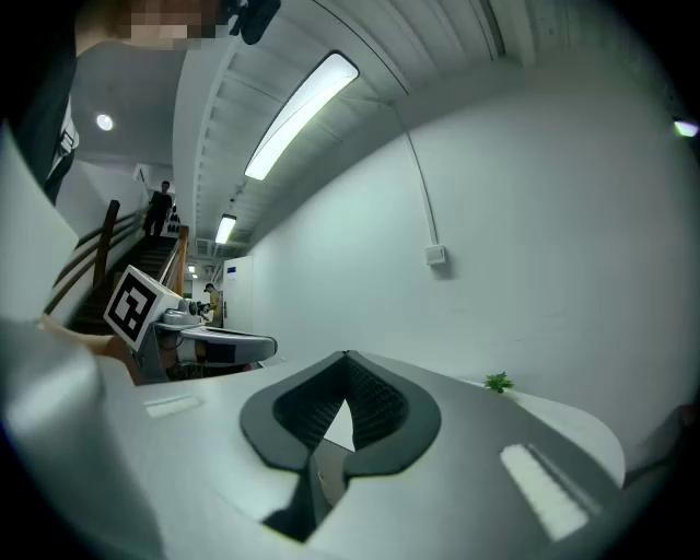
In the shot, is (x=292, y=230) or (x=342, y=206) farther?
(x=292, y=230)

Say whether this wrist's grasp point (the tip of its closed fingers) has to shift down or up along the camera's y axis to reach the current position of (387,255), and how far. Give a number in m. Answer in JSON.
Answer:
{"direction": "up", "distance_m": 0.167}

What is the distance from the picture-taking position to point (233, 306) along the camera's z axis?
2.840 meters

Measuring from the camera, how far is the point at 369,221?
102.4cm

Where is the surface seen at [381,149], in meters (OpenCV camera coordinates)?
(0.213, -0.884, 0.983)

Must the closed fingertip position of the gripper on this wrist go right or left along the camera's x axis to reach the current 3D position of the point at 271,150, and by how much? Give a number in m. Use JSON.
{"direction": "left", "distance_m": 0.565}

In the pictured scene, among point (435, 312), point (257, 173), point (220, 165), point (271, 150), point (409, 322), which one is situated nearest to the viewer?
point (435, 312)

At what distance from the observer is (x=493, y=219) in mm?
562

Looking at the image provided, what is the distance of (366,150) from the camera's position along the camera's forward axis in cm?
107.2

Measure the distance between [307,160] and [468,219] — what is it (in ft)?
5.497

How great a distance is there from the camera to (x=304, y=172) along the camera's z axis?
168.7cm

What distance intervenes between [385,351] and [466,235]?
0.742m

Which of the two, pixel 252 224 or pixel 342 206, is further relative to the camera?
pixel 252 224

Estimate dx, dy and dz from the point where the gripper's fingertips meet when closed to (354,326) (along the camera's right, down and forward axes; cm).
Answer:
(3.5, 28.5, 95.6)

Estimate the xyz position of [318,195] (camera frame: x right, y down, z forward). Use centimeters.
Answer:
(-29.8, -74.9, 143.9)

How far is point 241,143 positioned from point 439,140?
168.7 centimetres

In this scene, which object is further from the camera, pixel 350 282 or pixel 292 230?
pixel 292 230

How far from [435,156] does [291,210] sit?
159.0 centimetres

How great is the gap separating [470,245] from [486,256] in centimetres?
8.3

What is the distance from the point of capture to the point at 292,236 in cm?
172.7

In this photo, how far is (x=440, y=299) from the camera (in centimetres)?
71.7

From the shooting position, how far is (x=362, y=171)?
1.087 meters

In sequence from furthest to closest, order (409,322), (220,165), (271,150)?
(220,165), (271,150), (409,322)

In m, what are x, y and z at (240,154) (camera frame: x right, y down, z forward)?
(-1.132, -1.236, 1.277)

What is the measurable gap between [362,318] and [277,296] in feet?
4.397

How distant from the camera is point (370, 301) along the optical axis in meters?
0.990

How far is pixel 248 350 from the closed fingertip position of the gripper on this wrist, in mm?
94
